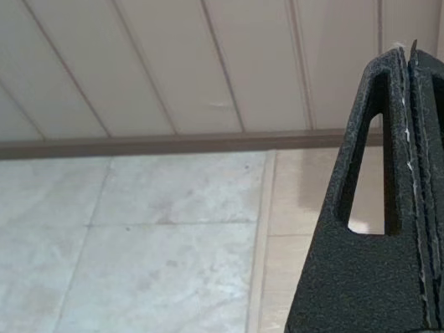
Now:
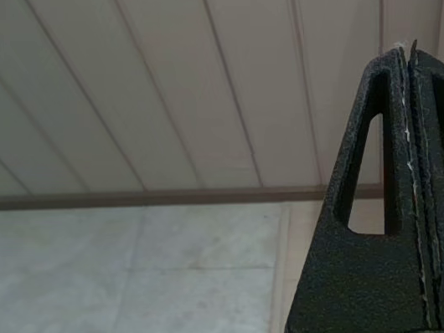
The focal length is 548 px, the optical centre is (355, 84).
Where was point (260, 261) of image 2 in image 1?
[241, 214]
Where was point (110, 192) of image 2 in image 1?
[69, 137]
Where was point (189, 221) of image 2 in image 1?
[160, 171]
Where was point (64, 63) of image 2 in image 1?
out of view
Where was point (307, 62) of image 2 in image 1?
out of view
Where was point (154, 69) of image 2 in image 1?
out of view
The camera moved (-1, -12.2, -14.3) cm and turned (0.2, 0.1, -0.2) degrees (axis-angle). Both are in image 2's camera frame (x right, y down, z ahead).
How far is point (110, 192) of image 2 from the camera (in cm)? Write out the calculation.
Same point in image 1: (69, 137)
Lens distortion: small
Corrected for the turn = (69, 137) rotated by (-0.2, -0.1, 0.2) degrees = (67, 138)
Shift in y = 138 - 192 = -54 px
Pixels from centre = 138 - 84 = 54 px
Depth = (focal length * move down - pixels from centre * move ahead) / shift = (548 * (-12.2) - 54 * (-14.3)) / (-54) = (-6685.6 - (-772.2)) / (-54) = -5913.4 / (-54) = 109.5 cm
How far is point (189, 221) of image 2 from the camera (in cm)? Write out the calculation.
Same point in image 1: (160, 171)
Lens distortion: small
Corrected for the turn = (160, 171) rotated by (-0.2, -0.1, 0.2) degrees = (159, 172)
Shift in y = 172 - 221 = -49 px
Pixels from centre = 172 - 84 = 88 px
Depth = (focal length * move down - pixels from centre * move ahead) / shift = (548 * (-12.2) - 88 * (-14.3)) / (-49) = (-6685.6 - (-1258.4)) / (-49) = -5427.2 / (-49) = 110.8 cm
